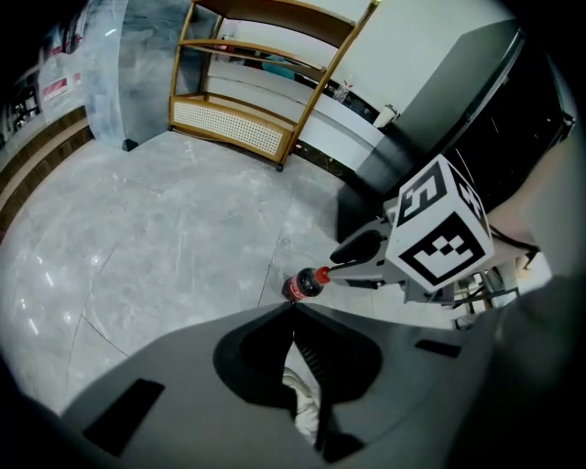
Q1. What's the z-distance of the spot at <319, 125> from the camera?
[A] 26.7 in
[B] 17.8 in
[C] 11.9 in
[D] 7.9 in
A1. [A]

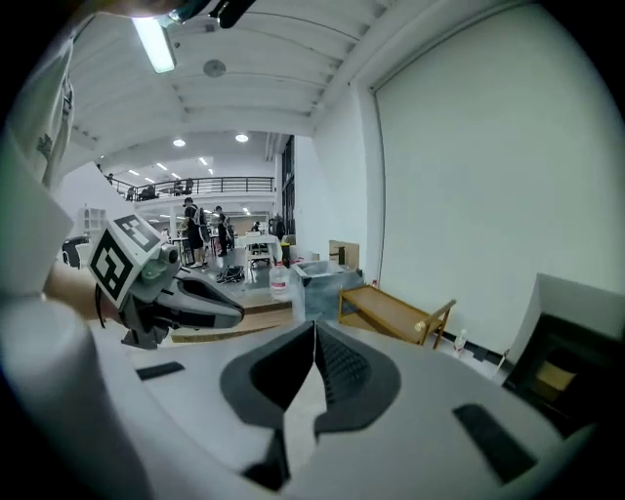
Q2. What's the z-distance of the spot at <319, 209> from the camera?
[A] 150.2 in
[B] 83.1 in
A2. [B]

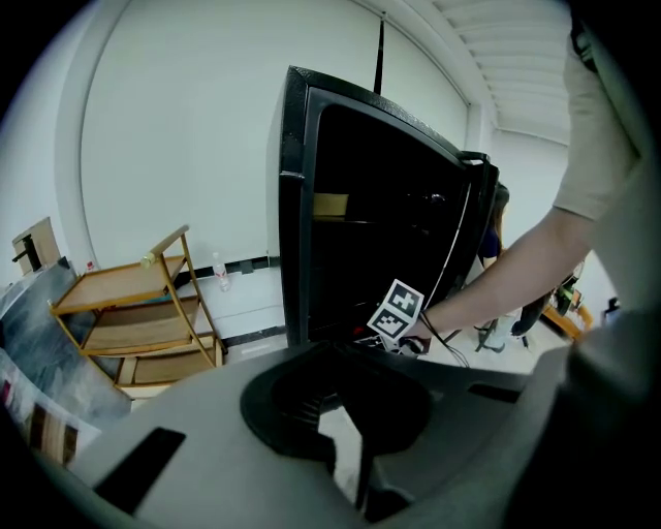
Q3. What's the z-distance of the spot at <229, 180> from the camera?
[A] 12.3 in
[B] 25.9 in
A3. [B]

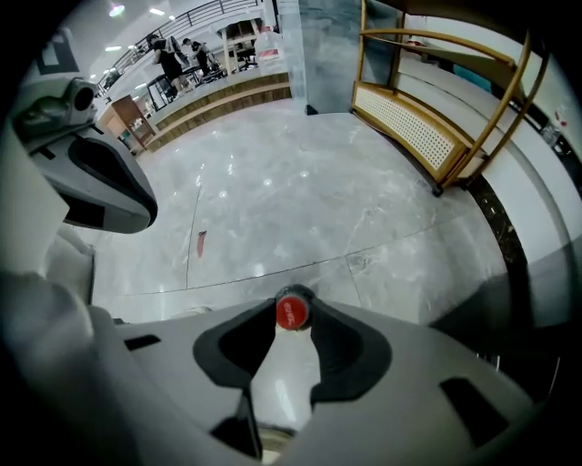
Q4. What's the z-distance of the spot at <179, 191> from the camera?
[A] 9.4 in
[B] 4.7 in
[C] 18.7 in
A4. [C]

